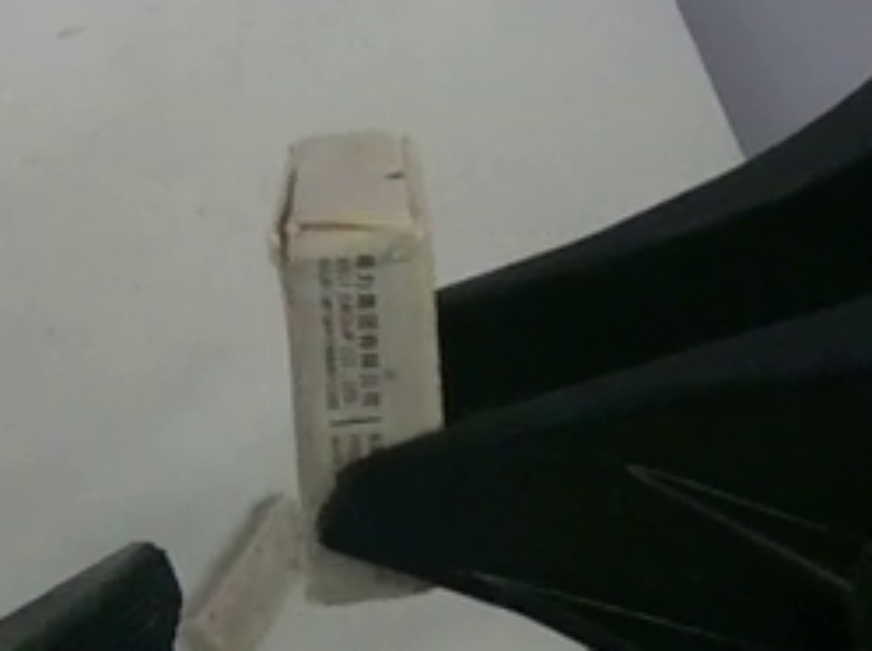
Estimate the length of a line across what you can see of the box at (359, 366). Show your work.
True size: about 1.7 cm
Edge pixels: (292, 372), (439, 361)
Size in pixels = sqrt((439 - 292)^2 + (372 - 361)^2) = 147 px
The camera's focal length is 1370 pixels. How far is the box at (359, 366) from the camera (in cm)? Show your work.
Distance = focal length * true size / size in pixels = 1370 * 1.7 / 147 = 15.8 cm
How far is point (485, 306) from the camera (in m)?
0.190
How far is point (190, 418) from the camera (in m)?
0.398
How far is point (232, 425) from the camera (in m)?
0.410
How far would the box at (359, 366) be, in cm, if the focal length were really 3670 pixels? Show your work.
Distance = focal length * true size / size in pixels = 3670 * 1.7 / 147 = 42.4 cm
